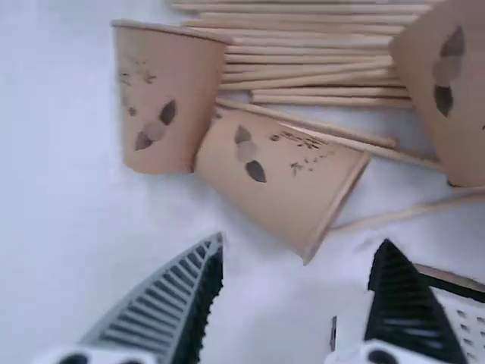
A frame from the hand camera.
The brown paper cup @ (170, 66) length?
7.8 cm

The brown paper cup @ (170, 66) width?
5.1 cm

Estimate the distance from the camera to the brown paper cup @ (170, 66).
17.5 cm

